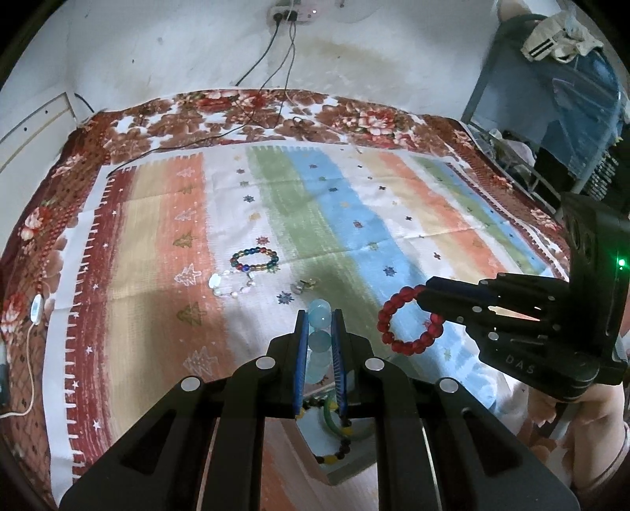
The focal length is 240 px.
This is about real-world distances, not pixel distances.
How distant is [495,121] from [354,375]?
198.9 cm

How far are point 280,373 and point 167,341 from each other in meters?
0.253

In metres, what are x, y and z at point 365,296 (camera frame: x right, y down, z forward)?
(0.072, 0.057, 0.364)

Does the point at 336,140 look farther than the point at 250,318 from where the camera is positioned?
Yes

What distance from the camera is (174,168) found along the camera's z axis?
0.477 metres

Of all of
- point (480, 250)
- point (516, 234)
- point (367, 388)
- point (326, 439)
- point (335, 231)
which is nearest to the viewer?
point (367, 388)

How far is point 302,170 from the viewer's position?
0.570 m

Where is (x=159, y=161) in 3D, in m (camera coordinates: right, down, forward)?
(-0.409, -0.252, 0.485)

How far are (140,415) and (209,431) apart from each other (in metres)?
0.235

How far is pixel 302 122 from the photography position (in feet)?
2.563

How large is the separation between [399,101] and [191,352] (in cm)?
135.4

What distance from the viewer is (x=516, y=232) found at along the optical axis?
0.661 m

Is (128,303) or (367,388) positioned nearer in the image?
(367,388)

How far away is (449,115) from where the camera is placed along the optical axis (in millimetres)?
1152

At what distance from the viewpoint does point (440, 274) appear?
17.06 inches

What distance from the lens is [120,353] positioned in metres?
0.213

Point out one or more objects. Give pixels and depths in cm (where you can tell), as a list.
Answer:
- ring (410, 320)
- floral bedspread (236, 114): 70.7 cm
- light blue bead bracelet (320, 342)
- striped cloth (354, 220): 48.0 cm
- blue rack (551, 98)

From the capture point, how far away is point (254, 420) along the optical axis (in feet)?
0.172
